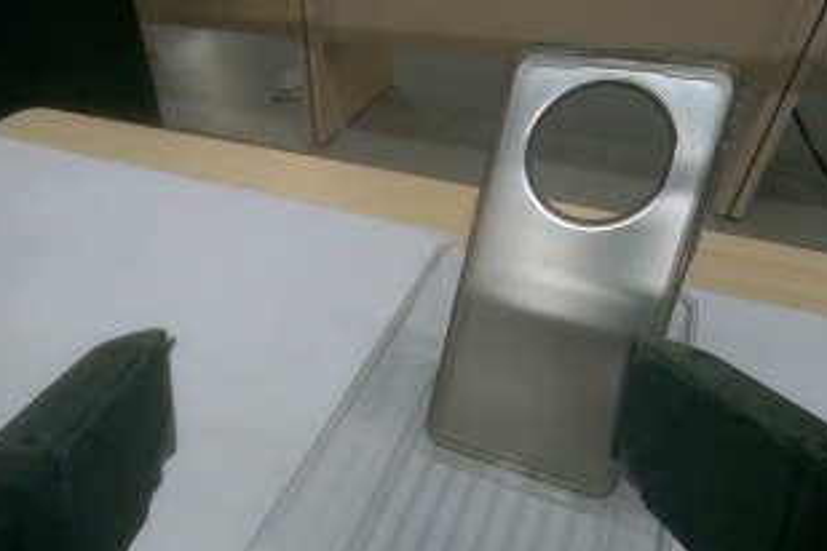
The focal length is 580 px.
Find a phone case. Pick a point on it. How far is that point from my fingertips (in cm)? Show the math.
Where the fingertips would meet: at (385, 355), depth ≈ 11.2 cm
Phone case: at (560, 282), depth ≈ 23.0 cm
Ahead = object depth - fingertip depth = 23.0 - 11.2 = 11.8 cm
Right of the fingertips ≈ 7.9 cm
Down from the fingertips ≈ -2.2 cm
Straight-line distance = √(ahead² + right² + down²) = √(11.8² + 7.9² + (-2.2)²) = 14.4 cm
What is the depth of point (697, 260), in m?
0.374
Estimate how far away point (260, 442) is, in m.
0.271
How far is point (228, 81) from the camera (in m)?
2.350
